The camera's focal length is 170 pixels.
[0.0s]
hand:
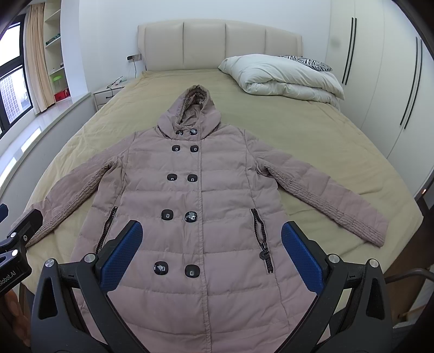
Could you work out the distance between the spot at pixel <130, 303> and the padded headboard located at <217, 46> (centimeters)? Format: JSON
{"answer_cm": 198.3}

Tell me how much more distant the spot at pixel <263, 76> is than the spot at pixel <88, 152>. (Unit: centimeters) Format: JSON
{"answer_cm": 40.4}

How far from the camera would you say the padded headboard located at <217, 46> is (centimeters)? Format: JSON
{"answer_cm": 134.2}

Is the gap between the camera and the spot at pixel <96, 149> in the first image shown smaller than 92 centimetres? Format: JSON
{"answer": true}

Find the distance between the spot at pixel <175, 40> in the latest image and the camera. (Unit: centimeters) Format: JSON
{"answer_cm": 119.5}

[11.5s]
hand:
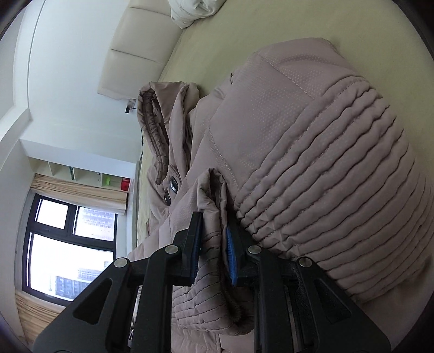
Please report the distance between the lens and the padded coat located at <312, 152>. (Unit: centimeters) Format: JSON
{"answer_cm": 6.6}

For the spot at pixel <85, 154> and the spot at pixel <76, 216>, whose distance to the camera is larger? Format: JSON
{"answer": "spot at pixel <76, 216>"}

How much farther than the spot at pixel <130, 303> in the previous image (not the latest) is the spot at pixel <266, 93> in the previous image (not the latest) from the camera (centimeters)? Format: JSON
{"answer_cm": 82.9}

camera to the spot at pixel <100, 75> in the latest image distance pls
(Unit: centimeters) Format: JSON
{"answer_cm": 116.9}

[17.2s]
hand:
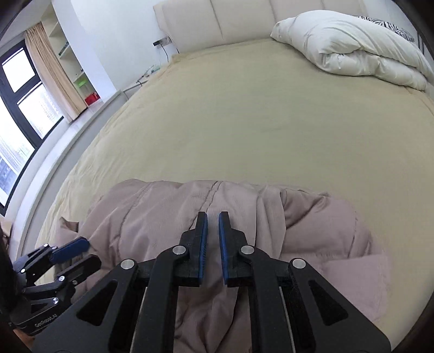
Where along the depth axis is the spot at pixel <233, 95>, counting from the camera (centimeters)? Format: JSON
{"answer_cm": 52.2}

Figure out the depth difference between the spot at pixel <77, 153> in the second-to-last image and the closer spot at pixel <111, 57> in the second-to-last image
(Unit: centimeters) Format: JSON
{"answer_cm": 57.9}

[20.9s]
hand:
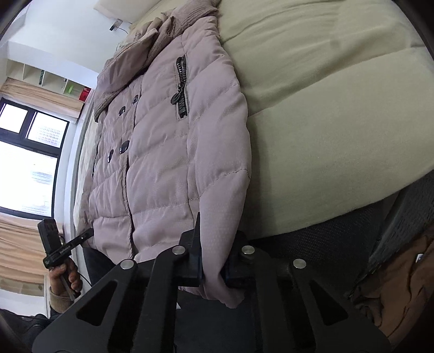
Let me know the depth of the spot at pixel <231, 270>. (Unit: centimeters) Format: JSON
{"answer_cm": 6.5}

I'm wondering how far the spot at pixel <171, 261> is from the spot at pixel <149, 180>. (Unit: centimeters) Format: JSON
{"answer_cm": 10.8}

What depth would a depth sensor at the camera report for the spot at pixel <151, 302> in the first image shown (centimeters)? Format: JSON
{"answer_cm": 21.7}

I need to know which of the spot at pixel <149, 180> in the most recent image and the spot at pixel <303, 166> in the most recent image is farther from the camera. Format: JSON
{"answer": "spot at pixel <149, 180> in the most recent image"}

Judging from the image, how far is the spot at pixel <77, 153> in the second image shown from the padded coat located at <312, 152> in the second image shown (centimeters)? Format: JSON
{"answer_cm": 243.4}

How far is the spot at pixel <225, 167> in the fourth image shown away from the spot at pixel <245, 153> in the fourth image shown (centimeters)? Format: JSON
{"answer_cm": 1.4}

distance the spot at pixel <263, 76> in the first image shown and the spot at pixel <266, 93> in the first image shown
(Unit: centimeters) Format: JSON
{"answer_cm": 13.5}

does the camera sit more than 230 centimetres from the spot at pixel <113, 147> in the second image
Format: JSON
{"answer": false}

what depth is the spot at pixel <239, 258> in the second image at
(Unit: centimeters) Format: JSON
{"answer_cm": 7.2}

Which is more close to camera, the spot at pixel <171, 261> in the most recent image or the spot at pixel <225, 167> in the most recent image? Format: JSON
{"answer": "spot at pixel <171, 261> in the most recent image"}

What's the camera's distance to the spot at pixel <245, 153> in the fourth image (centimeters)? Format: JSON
{"answer_cm": 9.1}

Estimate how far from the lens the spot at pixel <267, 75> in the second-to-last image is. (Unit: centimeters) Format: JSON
{"answer_cm": 57.7}

